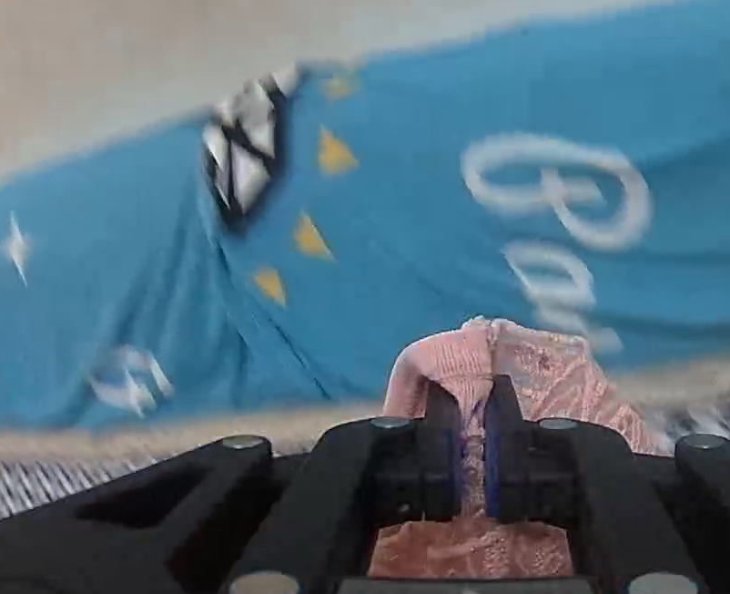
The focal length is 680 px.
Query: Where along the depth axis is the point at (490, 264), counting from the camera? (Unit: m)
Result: About 0.308 m.
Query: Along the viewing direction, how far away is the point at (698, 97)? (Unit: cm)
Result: It's roughly 25.9 cm from the lens.
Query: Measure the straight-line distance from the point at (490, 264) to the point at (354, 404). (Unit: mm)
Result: The distance is about 103 mm.
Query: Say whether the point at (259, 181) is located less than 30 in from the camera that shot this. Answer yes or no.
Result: yes
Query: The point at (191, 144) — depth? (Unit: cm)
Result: It's about 35.6 cm away.
